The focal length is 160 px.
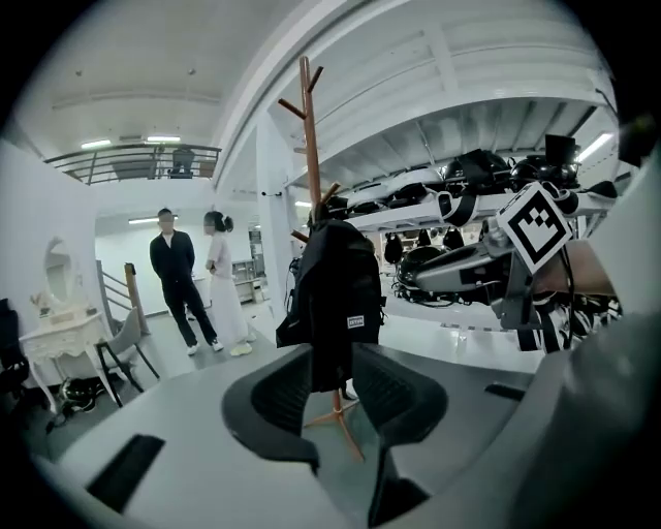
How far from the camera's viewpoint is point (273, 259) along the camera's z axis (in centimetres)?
114.1

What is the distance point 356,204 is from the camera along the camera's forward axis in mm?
813

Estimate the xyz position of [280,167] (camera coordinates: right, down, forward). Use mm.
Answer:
(-408, -788, 1119)

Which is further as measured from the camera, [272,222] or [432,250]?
[272,222]

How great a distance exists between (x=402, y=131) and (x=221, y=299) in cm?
190.7

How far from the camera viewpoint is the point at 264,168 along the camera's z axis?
3.588 feet

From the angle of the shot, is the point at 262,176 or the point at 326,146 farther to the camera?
the point at 326,146

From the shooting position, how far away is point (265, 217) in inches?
44.92

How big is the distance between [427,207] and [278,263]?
99.6 centimetres

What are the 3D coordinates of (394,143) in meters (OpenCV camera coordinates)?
(0.345, -0.661, 0.687)

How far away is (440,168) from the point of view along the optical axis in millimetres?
856

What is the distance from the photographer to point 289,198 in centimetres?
117.3

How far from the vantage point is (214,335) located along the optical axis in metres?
1.538

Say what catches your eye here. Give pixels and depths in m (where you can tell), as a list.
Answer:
- backpack (336, 301)
- rack (308, 135): 0.378 m

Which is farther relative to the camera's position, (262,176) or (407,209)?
(262,176)

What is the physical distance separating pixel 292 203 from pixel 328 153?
531mm

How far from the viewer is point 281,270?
1.138m

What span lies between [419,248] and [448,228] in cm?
41.7
